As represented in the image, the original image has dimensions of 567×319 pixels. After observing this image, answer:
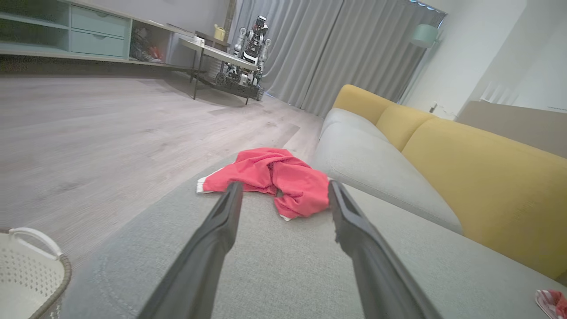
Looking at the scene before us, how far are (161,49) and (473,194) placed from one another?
2612 millimetres

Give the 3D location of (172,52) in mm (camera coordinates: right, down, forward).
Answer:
(-1083, -1009, 2128)

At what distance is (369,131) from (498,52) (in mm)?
1098

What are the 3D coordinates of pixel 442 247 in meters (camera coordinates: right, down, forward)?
(0.334, 0.195, 0.440)

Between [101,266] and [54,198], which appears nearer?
[101,266]

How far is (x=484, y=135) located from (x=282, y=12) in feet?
10.673

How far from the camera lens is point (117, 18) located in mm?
1531

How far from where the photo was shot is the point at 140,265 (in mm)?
240

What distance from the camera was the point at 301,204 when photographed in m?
0.349

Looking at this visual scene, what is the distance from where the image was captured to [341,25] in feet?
10.441

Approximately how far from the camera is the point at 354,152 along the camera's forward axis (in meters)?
0.945

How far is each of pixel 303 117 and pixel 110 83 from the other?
6.902ft

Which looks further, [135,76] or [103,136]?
[135,76]

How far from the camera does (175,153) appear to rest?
111.7cm

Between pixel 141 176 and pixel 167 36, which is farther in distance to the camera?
pixel 167 36

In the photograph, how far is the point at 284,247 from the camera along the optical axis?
30.8 centimetres

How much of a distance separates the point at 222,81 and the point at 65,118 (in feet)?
6.010

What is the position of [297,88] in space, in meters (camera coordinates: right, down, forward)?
(0.251, -1.067, 3.555)

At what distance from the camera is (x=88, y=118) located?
3.664 ft

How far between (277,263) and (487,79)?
2.143m

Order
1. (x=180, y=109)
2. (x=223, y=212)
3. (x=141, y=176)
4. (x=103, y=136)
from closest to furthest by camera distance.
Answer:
(x=223, y=212) → (x=141, y=176) → (x=103, y=136) → (x=180, y=109)

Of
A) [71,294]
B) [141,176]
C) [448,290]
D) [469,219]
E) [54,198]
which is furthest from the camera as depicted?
[141,176]

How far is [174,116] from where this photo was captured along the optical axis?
1528 millimetres
